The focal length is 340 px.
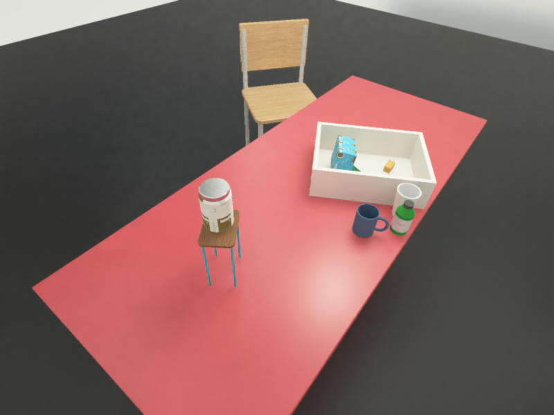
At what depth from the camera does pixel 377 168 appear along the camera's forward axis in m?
1.338

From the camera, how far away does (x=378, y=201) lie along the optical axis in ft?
3.916

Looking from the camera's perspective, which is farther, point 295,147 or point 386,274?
point 386,274

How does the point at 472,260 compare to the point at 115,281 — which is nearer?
the point at 115,281

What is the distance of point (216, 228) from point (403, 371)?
1.128m

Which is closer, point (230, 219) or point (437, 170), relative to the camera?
point (230, 219)

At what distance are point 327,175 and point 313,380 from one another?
625mm

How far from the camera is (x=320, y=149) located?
1.416 metres

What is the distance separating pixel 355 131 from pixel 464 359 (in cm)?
109.8

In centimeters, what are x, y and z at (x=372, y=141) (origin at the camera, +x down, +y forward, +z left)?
(-26.2, 135.6, -38.0)

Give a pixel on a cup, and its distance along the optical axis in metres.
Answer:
(406,191), 1.135 metres

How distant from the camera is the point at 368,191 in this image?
1168 millimetres

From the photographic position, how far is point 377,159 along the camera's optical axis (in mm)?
1379

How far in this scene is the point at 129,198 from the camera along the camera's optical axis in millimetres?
2131

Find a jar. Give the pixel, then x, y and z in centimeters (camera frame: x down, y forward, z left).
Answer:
(216, 205), at (-0.5, 76.4, 13.5)

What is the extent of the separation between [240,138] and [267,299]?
6.216 feet

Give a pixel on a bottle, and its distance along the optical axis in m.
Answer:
(402, 218), 1.049 m

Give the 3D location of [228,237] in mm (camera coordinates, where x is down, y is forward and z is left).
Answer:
(73, 826, 116)

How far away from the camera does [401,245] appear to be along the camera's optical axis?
1.070 meters

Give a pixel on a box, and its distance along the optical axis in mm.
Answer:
(343,153), 1149 mm

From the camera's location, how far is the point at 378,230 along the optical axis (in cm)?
108.2
